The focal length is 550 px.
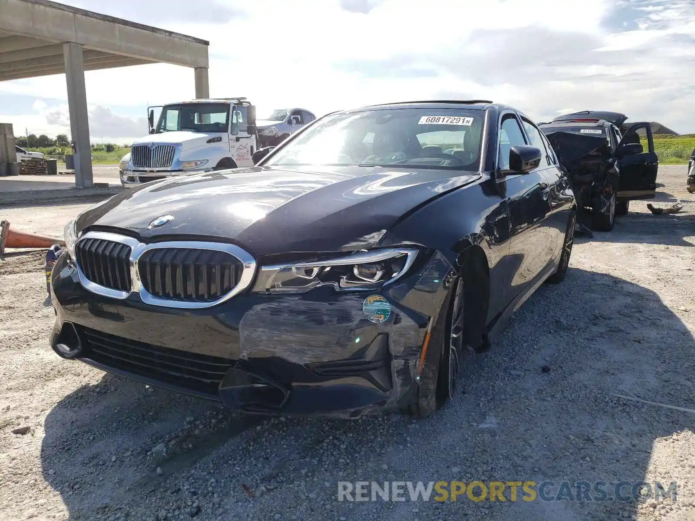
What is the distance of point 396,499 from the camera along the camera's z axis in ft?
6.85

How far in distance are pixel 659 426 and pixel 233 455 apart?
6.54 ft

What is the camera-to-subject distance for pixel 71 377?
10.2 ft

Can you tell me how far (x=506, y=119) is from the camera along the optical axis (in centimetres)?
387

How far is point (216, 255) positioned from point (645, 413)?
2.23 metres

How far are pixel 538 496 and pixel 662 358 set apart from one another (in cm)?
183

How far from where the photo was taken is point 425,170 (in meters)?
3.15

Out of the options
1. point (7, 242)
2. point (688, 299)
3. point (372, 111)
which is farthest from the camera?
point (7, 242)

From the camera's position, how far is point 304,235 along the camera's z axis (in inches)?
83.5

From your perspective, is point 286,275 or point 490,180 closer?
point 286,275

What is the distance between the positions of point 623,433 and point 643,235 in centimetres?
613

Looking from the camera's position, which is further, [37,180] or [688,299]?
[37,180]

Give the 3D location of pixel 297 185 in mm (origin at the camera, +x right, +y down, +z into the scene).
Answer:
(-248, -370, 2719)

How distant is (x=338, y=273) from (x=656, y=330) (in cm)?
297

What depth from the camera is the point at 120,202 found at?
2783 mm

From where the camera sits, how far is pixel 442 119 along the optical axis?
3.60 m

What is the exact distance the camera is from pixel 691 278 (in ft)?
17.6

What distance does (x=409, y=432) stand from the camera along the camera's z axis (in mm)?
2549

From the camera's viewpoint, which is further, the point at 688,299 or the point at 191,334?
the point at 688,299

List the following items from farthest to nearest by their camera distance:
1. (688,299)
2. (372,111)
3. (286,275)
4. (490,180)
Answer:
(688,299), (372,111), (490,180), (286,275)

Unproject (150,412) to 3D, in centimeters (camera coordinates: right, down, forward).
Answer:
(-97, 75, 271)

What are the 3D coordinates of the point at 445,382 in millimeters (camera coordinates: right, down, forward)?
(460, 577, 2594)

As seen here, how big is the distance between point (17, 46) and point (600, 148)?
19.2 metres
